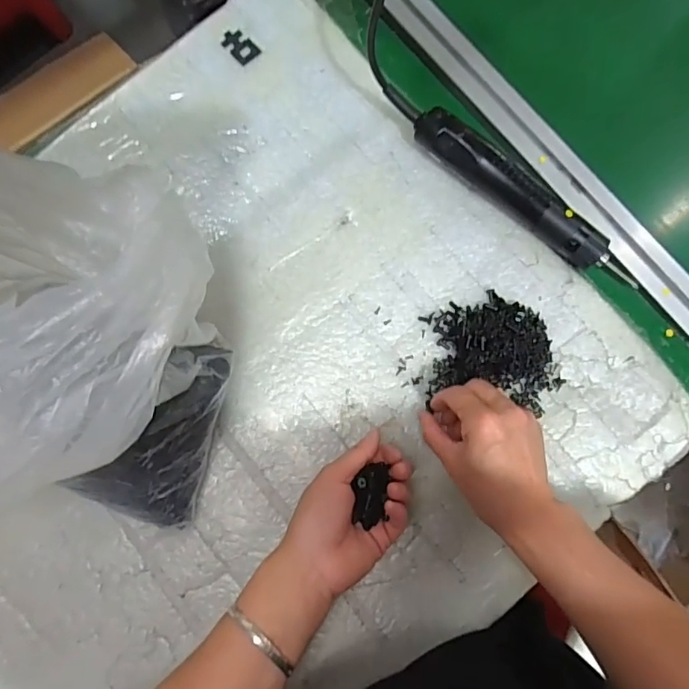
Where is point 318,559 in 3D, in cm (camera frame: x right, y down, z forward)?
(-1.8, 14.5, 33.4)

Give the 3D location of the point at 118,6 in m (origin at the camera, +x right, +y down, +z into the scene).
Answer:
(-0.652, -0.974, 1.429)

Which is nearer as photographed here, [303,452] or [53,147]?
[303,452]

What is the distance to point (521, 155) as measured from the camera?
1.552ft

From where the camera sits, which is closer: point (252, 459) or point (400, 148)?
point (252, 459)

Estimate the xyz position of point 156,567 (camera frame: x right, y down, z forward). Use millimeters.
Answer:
(-154, 182, 405)

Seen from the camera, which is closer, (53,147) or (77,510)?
(77,510)

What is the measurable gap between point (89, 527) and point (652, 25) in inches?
29.04

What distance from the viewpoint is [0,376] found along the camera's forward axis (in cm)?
21.1

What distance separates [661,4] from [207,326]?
0.569 m

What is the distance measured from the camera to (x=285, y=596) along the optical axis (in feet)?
1.055

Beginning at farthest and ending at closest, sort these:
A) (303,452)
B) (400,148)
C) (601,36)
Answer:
(601,36)
(400,148)
(303,452)

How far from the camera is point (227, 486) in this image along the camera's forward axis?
1.370 feet

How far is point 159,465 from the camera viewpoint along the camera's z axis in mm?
377

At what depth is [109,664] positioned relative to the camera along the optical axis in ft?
1.281

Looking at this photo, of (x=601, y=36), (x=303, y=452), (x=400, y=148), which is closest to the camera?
(x=303, y=452)

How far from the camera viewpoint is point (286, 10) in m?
0.497

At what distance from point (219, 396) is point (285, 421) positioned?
0.061 m

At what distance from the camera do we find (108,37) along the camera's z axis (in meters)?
1.219

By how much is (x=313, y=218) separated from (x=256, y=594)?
12.32 inches

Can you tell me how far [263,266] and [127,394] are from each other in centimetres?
24.5

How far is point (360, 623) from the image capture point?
1.308 feet

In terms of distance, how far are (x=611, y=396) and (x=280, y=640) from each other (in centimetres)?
32.9
